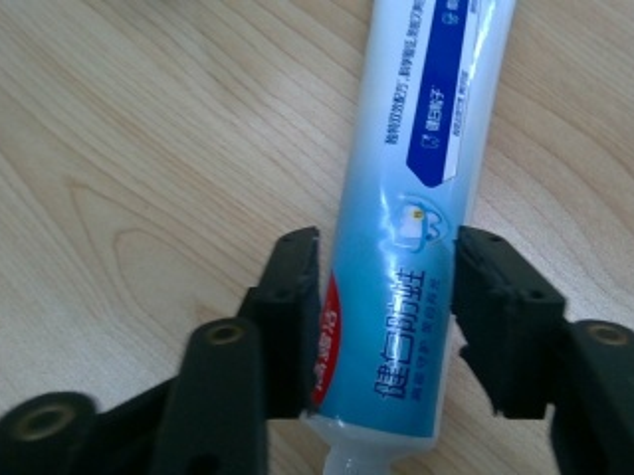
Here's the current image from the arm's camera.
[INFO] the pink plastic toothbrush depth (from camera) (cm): pink plastic toothbrush not found
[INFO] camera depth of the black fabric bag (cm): not in frame
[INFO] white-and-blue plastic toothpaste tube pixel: [417, 179]
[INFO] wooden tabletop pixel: [80, 149]
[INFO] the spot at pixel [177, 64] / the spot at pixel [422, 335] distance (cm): 14.5
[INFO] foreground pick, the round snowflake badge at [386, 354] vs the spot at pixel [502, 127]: can't see any round snowflake badge
